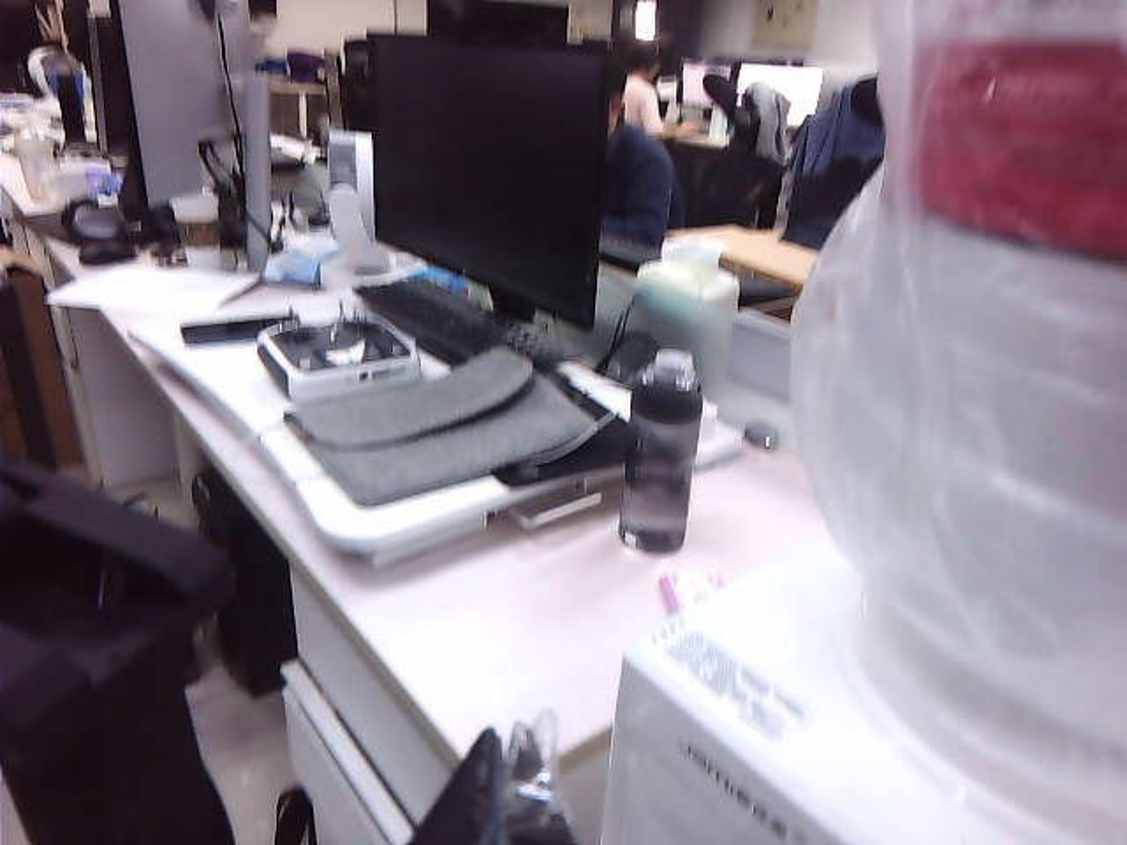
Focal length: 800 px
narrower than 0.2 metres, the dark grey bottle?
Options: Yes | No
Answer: Yes
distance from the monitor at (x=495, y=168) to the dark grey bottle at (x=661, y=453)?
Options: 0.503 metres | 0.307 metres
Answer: 0.503 metres
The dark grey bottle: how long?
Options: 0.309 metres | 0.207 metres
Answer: 0.207 metres
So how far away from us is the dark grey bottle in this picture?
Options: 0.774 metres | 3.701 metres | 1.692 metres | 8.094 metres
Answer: 0.774 metres
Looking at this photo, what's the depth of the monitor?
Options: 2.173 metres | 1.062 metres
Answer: 1.062 metres
